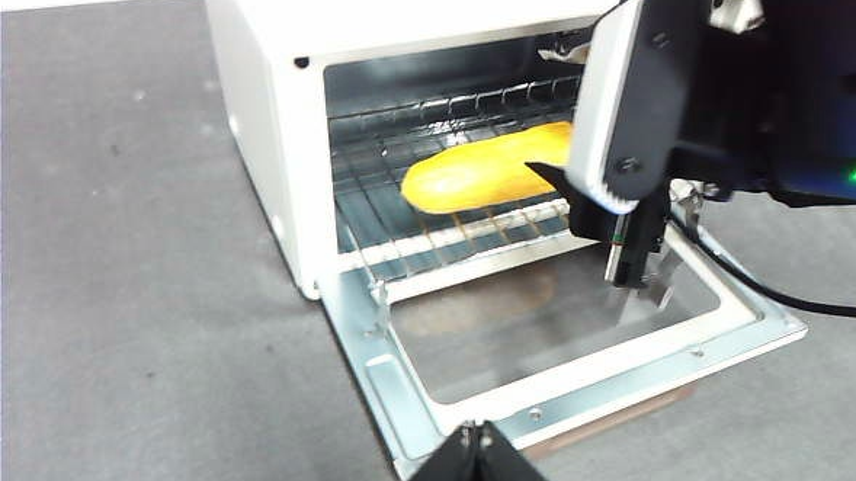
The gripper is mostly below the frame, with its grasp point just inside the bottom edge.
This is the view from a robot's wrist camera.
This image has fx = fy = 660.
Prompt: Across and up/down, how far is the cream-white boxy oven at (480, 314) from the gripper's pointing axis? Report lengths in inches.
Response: right: 0.1, down: 4.0

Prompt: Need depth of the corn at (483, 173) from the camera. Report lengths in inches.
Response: 16.5

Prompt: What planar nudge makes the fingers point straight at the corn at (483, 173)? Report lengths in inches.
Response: right: 0.1, up: 0.2

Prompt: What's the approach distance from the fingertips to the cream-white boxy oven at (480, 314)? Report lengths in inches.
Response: 13.6

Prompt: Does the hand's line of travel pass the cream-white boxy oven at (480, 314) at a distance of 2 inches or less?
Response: No

